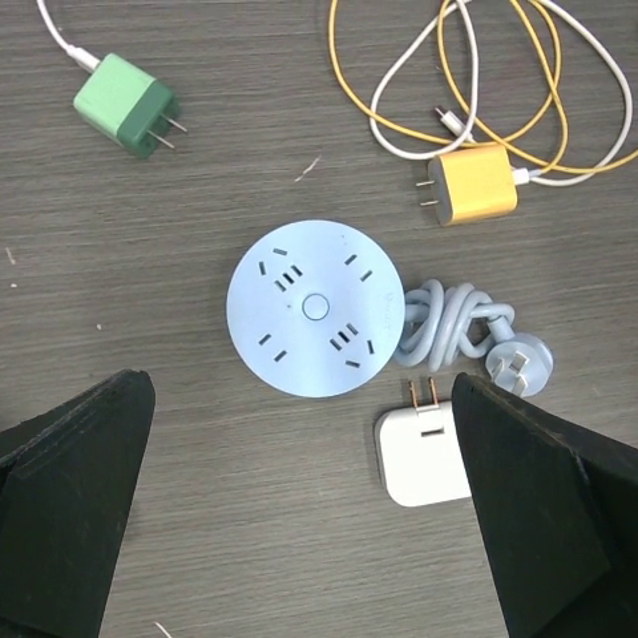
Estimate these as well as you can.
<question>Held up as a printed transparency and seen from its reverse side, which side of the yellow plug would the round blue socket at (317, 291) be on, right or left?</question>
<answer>Right</answer>
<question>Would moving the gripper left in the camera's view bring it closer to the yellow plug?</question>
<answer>No</answer>
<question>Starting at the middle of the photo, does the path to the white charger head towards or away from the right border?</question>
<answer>Towards</answer>
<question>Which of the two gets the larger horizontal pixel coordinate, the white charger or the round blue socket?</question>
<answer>The white charger</answer>
